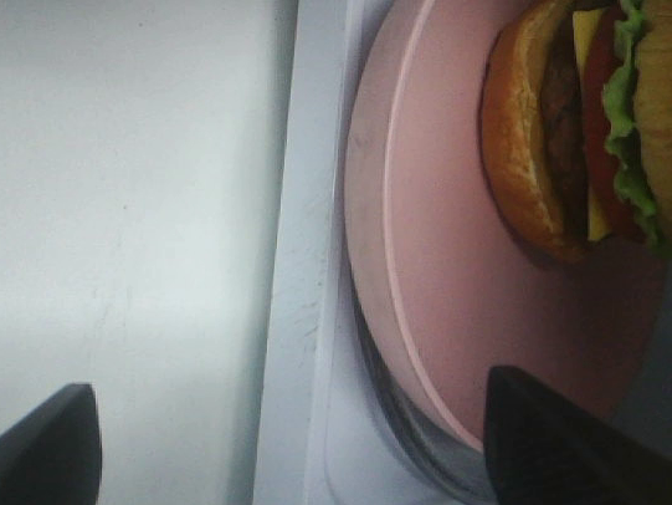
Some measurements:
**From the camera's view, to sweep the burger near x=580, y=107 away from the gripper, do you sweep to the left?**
no

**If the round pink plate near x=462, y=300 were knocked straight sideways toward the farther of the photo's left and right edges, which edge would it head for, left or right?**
left

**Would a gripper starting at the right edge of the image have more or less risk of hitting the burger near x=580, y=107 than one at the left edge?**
more

